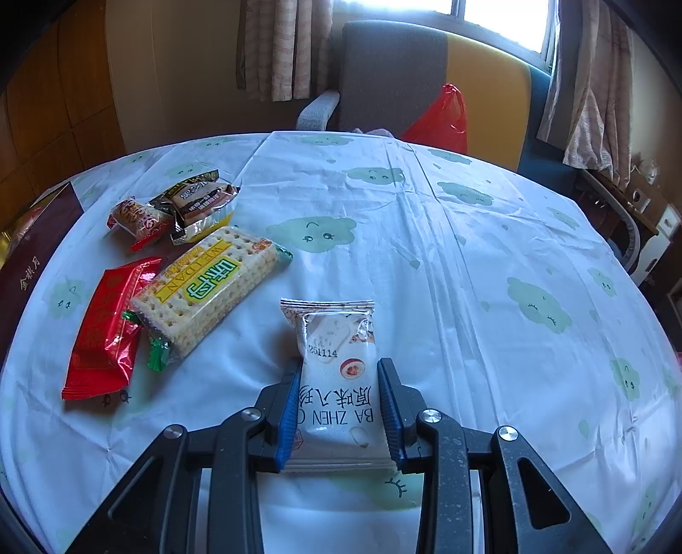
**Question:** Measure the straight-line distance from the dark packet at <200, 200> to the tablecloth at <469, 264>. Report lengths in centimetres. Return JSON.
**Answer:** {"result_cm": 20.6}

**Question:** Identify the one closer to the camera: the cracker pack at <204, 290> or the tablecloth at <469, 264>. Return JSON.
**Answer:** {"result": "cracker pack"}

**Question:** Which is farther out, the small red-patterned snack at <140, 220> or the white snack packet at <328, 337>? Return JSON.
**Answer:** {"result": "small red-patterned snack"}

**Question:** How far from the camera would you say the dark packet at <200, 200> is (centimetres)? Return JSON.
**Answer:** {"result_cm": 16.5}

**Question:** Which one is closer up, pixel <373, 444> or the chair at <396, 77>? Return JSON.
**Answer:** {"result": "pixel <373, 444>"}

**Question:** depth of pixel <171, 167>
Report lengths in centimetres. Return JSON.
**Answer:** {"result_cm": 27.4}

